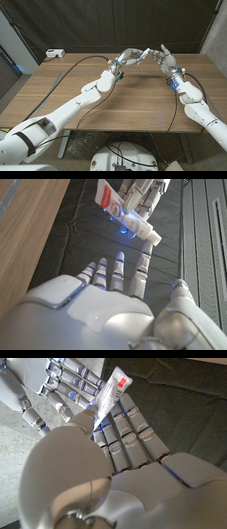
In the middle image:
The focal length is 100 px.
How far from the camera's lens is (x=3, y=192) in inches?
9.65

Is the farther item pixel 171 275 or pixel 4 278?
pixel 171 275

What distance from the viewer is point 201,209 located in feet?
4.85

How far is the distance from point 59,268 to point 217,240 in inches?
66.31

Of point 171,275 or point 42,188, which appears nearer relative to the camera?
point 42,188

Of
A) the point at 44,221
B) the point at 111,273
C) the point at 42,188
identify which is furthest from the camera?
the point at 111,273

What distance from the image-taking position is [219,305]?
37.71 inches

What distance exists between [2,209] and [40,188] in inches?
6.45

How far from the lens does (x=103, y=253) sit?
58.6cm

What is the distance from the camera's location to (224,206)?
1223mm

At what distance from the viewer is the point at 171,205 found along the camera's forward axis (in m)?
0.86

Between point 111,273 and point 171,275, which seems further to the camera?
point 171,275

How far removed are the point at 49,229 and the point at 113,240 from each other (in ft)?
1.00

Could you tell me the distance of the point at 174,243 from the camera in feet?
2.58

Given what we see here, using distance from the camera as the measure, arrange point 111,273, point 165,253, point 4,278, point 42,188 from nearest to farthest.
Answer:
point 4,278 < point 42,188 < point 111,273 < point 165,253

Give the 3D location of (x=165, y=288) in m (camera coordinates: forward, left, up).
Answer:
(0.683, -0.363, -0.156)

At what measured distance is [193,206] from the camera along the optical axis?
161.5 centimetres

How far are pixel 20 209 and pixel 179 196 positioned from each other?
113.4 centimetres

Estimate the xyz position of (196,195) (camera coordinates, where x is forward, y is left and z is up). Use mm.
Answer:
(1622, -1388, 1049)

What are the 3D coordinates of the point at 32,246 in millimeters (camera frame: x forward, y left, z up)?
(403, 276, 56)

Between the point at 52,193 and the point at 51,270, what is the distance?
28.9 centimetres

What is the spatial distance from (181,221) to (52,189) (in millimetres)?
929

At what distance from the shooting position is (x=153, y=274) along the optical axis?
66.6cm
